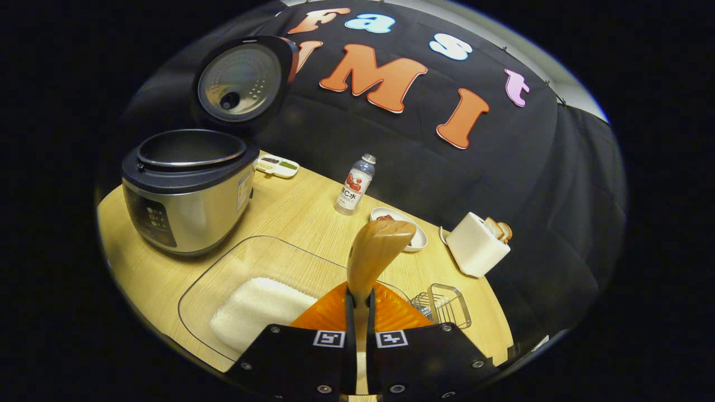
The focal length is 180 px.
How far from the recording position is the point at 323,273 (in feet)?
0.931

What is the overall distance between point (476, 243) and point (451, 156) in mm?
391

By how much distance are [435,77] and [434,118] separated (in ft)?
0.686

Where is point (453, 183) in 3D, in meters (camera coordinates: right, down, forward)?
(0.391, -0.099, 0.670)

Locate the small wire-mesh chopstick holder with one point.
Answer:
(444, 304)

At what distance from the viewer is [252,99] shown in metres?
0.205

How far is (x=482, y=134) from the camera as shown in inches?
21.99

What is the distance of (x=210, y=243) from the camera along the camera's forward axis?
182mm

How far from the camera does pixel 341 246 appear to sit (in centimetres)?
37.4

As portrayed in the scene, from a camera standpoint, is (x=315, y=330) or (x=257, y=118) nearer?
(x=315, y=330)

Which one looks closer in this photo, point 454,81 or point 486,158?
point 454,81

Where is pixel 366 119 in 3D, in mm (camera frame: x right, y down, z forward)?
(28, -353, 592)

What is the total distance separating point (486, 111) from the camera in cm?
50.8

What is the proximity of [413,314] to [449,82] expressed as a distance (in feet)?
2.619

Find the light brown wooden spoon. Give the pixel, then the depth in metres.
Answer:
(373, 254), 0.094 metres

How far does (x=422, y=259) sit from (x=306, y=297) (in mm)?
340

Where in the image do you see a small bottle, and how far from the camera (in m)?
[354,190], 0.458 m

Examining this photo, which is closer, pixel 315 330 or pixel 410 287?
pixel 315 330

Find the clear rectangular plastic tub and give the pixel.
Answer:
[223, 273]

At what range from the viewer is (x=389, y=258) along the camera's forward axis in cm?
9.7

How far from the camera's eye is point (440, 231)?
0.663m
